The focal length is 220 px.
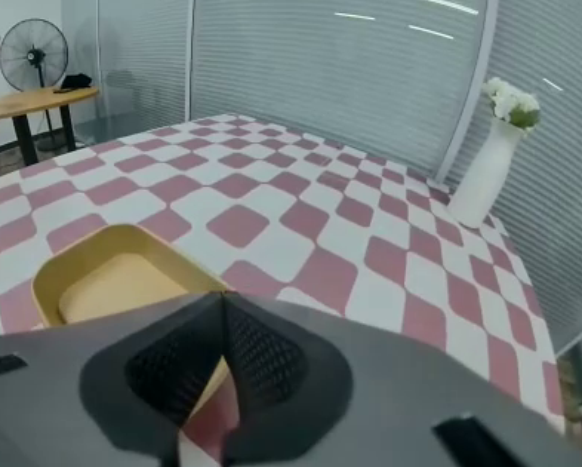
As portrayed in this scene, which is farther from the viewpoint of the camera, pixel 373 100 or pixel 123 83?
pixel 123 83

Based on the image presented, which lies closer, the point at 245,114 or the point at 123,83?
the point at 245,114

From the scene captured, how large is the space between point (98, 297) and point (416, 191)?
659 millimetres

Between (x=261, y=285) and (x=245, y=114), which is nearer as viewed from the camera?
(x=261, y=285)

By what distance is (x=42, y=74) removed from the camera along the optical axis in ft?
3.055

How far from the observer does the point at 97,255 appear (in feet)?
0.546

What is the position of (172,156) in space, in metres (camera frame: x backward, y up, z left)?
(-0.420, 0.165, 0.257)

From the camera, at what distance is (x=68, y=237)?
0.199m

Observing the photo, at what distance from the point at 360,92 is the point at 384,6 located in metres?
0.277

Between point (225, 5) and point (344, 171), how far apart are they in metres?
0.803

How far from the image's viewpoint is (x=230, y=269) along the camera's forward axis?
25.7 centimetres

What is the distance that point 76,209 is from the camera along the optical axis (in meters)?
0.233

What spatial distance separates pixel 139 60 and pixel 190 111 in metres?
0.532

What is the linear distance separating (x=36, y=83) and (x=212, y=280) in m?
2.905

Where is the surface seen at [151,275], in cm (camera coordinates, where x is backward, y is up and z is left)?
(-19.5, -4.7, 13.3)

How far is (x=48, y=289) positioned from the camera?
120 mm

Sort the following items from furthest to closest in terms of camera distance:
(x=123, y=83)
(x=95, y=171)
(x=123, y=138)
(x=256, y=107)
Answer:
(x=123, y=83) > (x=256, y=107) > (x=123, y=138) > (x=95, y=171)

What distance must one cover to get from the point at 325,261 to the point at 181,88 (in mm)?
1079

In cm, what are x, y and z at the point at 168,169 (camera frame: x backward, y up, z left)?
(-37.7, 12.0, 23.8)

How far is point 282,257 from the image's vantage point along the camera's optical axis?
294mm

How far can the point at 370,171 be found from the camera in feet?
1.952

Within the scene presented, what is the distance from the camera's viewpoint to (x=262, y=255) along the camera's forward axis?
0.287 m

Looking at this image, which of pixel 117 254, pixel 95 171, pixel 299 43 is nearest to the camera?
pixel 117 254
